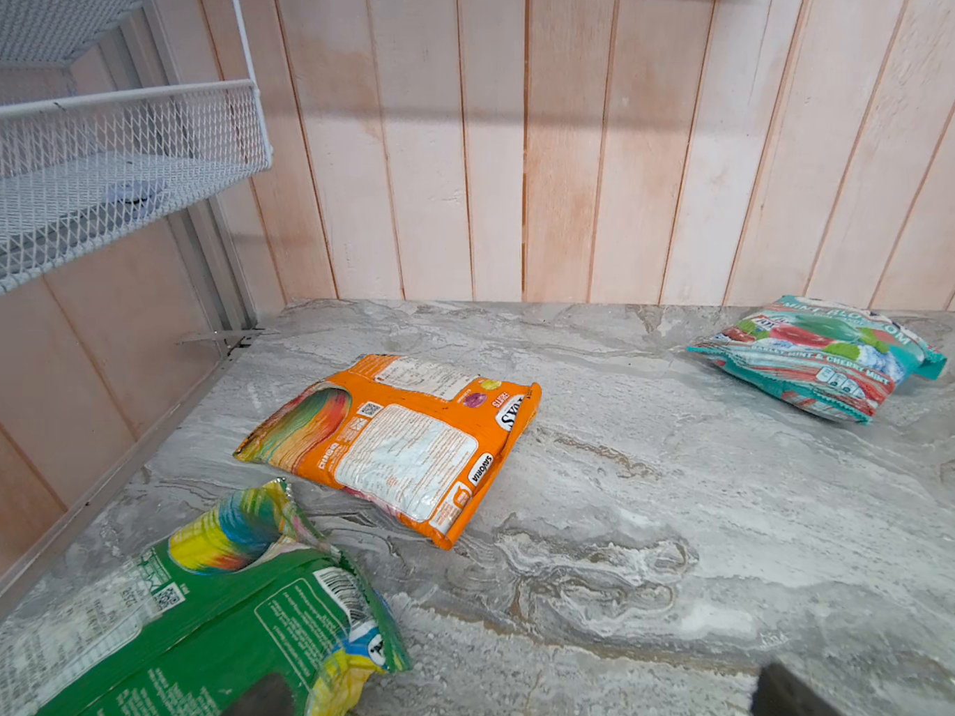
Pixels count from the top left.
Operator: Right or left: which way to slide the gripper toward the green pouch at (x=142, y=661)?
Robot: left
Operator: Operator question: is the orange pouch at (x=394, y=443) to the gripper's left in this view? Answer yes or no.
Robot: yes
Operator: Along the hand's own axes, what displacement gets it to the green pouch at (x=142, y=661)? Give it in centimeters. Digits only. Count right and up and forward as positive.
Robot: -13.7, -6.0, 5.7
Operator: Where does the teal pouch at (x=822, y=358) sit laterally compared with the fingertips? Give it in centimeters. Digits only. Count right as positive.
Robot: 22.0
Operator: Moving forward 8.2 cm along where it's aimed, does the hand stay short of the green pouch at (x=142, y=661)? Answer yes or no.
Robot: no
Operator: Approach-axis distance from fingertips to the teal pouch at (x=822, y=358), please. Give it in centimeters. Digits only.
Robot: 25.7
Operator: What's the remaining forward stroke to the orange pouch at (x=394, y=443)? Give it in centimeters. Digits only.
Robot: 17.7
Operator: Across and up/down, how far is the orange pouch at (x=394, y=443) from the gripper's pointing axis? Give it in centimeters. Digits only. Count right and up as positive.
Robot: -7.0, -4.1
